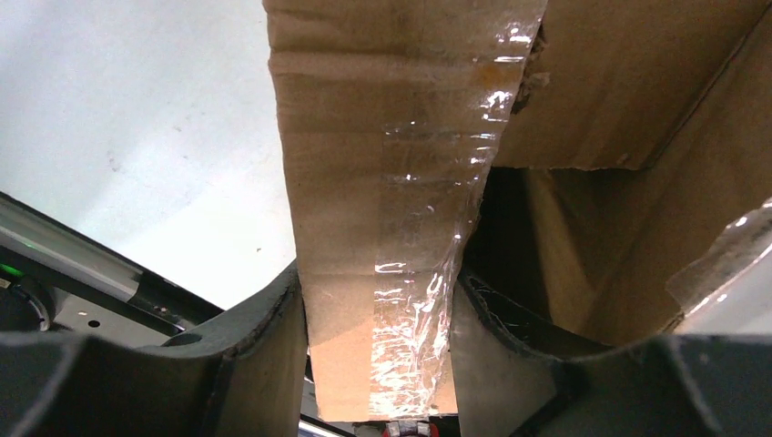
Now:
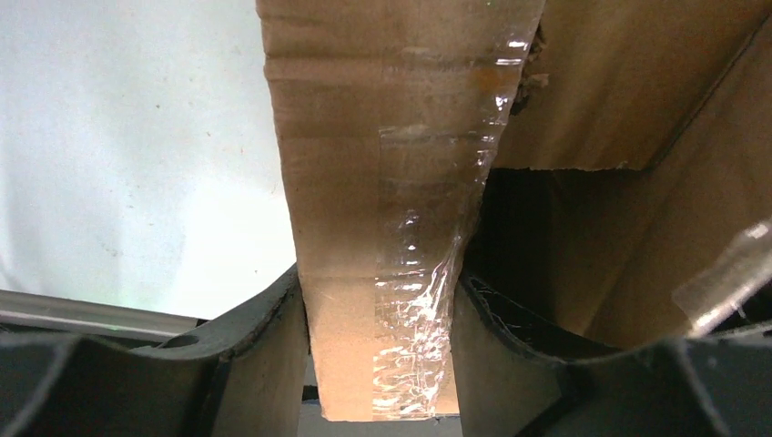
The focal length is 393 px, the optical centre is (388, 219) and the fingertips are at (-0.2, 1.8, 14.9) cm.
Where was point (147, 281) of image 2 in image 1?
[131, 212]
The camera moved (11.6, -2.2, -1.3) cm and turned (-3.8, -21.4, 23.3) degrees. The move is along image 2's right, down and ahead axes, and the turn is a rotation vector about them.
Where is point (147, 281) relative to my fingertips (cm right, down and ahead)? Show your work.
Match in image 1: (131, 212)
Lens distortion: small
Corrected for the turn = (131, 212) rotated by (3.8, 21.4, -23.3) degrees = (313, 250)
Disparity in x = 313 - 147 = 166 px
Pixels from centre = 313 - 388 = -75 px
Depth = (focal length * move right - pixels from centre * move ahead) / disparity = (393 * 11.6 - (-75) * (-1.3)) / 166 = (4558.8 - 97.5) / 166 = 4461.3 / 166 = 26.9 cm
Right of the camera: about -16.7 cm
Down from the camera: about 4.3 cm
Offset = (right, down, depth) - fingertips = (-16.7, 4.3, 26.9) - (-0.2, 1.8, 14.9) = (-16.5, 2.5, 12.0) cm
Between the fingers? no
